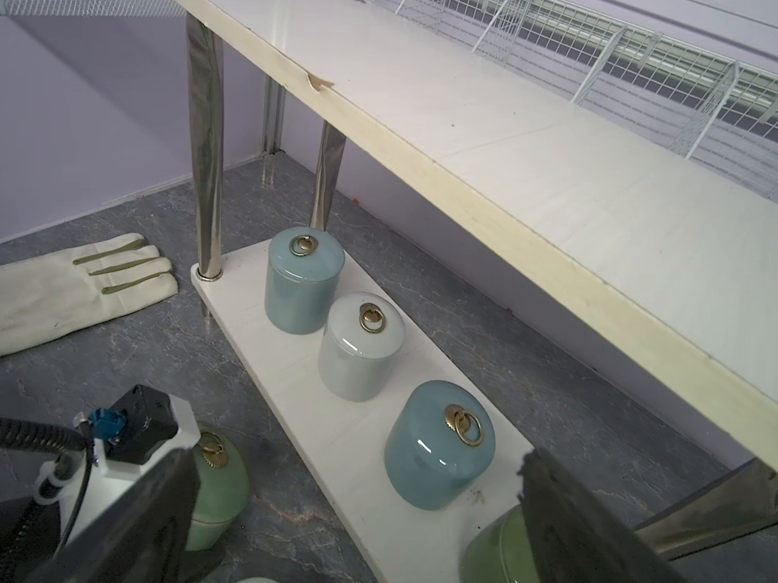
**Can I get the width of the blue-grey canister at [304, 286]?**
about 7.1 centimetres

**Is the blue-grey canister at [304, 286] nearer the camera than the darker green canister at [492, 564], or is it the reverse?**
the darker green canister

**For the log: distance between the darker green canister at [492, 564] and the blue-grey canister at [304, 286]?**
about 25.2 centimetres

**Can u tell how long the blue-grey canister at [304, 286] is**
about 11.1 centimetres

